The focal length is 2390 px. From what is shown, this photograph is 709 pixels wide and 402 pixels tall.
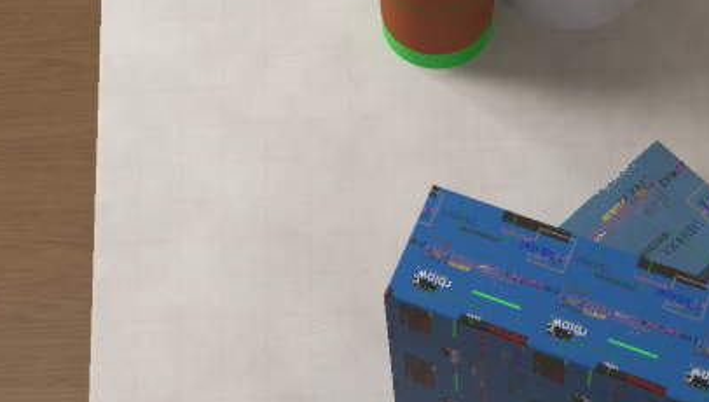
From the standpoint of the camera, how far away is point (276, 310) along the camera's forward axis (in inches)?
48.81

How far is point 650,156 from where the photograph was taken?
1.236m

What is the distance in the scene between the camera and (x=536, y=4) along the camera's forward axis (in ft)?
4.231

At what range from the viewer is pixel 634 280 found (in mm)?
926

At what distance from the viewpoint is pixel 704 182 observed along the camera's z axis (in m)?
1.228

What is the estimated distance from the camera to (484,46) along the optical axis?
130.4 cm

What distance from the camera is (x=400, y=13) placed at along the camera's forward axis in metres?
1.258

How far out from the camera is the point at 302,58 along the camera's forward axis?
1.306 m
